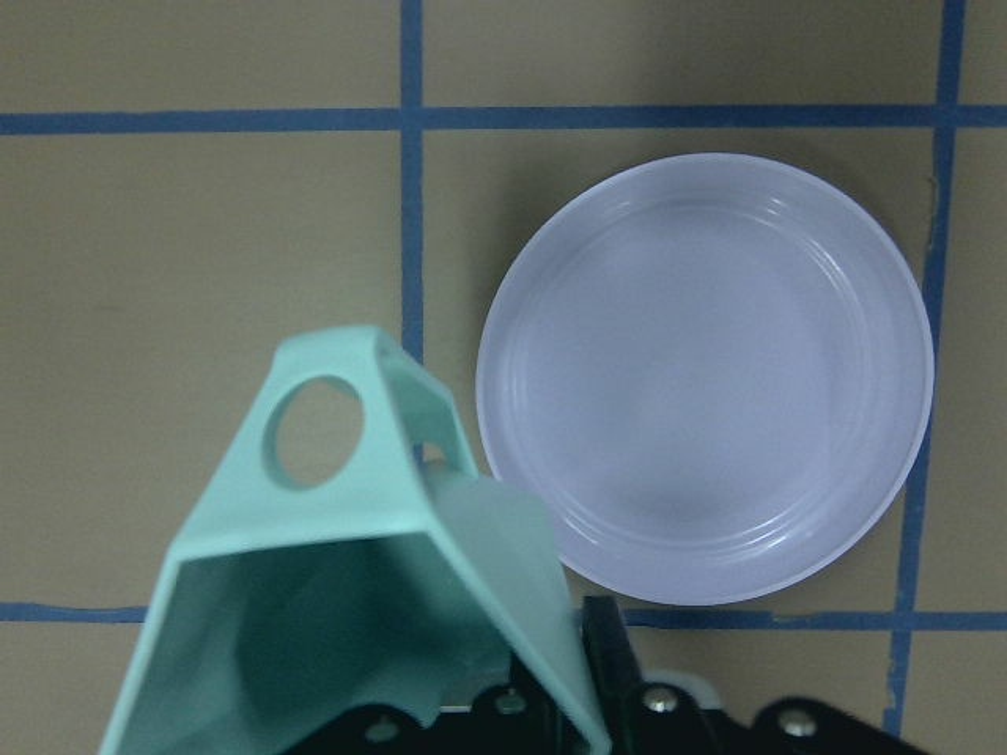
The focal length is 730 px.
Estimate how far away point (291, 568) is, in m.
0.18
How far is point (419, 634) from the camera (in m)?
0.22
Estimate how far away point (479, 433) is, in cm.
34.6
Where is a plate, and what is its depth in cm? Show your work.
Pixel: (704, 376)
Edge pixels: (571, 203), (845, 550)
Span in pixels = sqrt((845 - 571)^2 + (550 - 203)^2) = 442 px
Real span: about 19.6 cm
Distance = focal length * real span / span in pixels = 730 * 19.6 / 442 = 32.4 cm
